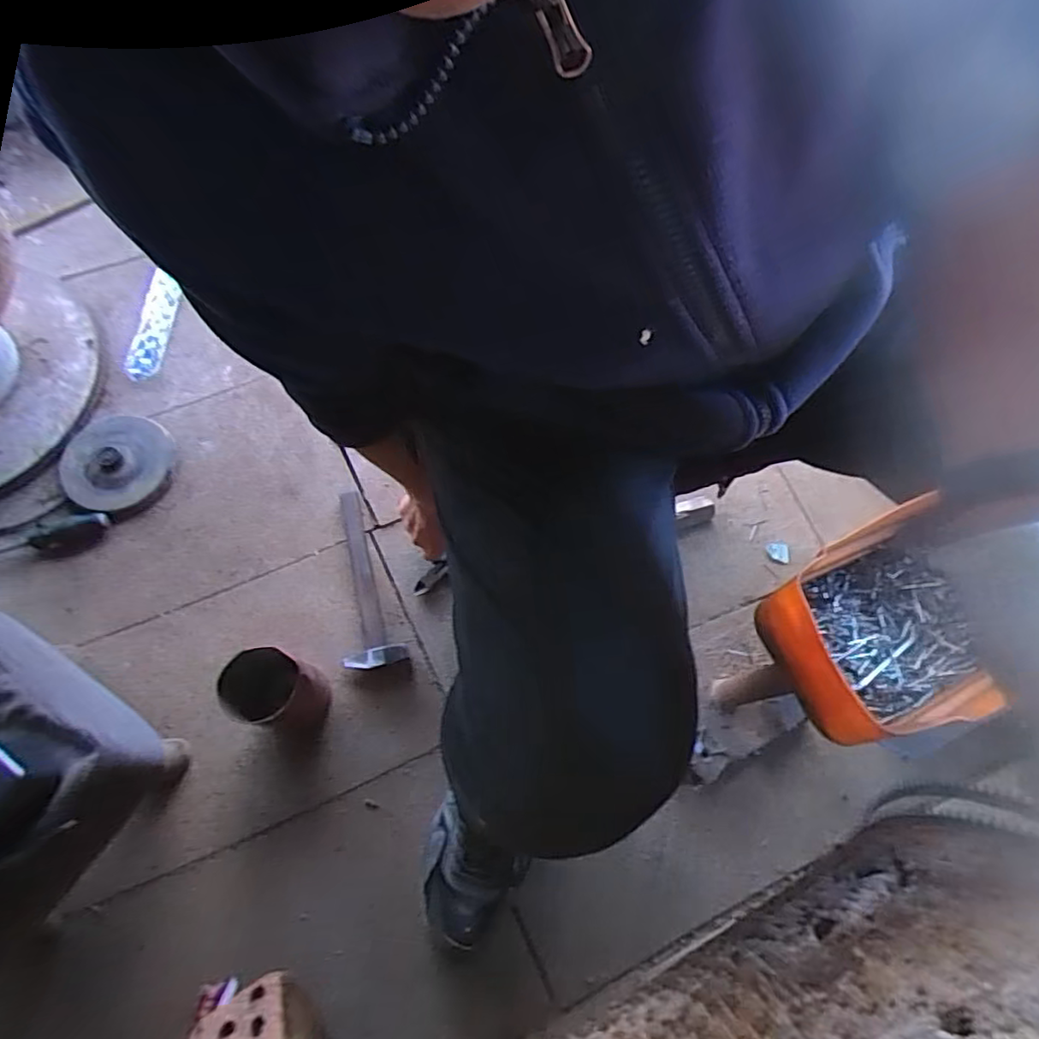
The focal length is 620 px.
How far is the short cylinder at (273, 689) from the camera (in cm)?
72.1
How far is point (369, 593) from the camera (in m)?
0.83
